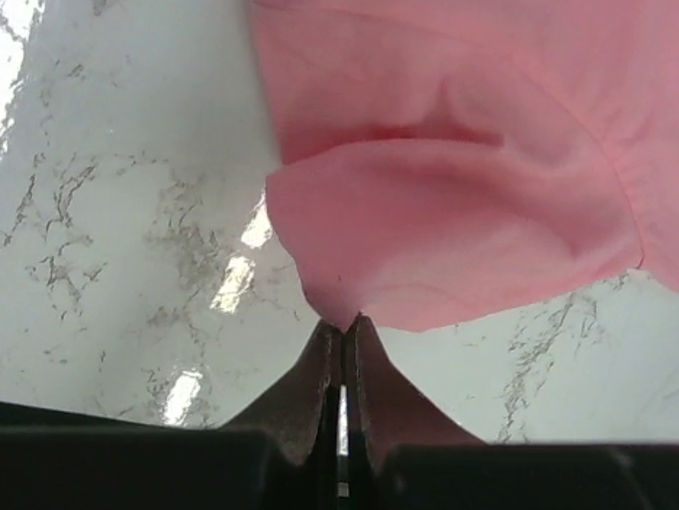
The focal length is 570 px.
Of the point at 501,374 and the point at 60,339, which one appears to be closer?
the point at 60,339

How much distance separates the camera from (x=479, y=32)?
0.18 metres

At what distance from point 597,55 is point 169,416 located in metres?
0.21

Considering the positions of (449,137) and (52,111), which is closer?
(52,111)

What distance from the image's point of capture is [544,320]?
0.839ft

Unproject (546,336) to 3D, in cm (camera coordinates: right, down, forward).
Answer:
(9.6, 3.8, 26.2)

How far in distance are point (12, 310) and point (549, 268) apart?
19.1cm

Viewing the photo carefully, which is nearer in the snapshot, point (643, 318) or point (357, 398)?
point (357, 398)

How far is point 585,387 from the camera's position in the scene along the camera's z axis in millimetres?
288

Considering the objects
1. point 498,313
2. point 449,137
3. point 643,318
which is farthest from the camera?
point 643,318

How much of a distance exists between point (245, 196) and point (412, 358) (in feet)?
0.34

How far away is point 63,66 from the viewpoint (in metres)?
0.16

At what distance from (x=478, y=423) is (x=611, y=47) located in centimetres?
17.8

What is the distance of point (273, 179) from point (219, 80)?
0.116 feet

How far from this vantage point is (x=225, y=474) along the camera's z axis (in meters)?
0.03

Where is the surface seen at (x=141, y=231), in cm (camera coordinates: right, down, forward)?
(-6.4, -0.8, 18.5)

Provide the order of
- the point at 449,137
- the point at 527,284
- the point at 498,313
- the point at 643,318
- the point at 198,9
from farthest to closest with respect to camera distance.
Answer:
the point at 643,318 > the point at 498,313 > the point at 527,284 > the point at 449,137 > the point at 198,9

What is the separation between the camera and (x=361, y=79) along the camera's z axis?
0.18 meters

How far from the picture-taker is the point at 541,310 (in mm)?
252

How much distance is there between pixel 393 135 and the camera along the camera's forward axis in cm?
19.0

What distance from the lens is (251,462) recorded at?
3.5cm

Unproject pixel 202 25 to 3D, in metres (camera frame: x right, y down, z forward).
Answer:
(-0.039, -0.065, 0.161)

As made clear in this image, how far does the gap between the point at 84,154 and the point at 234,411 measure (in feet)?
0.39
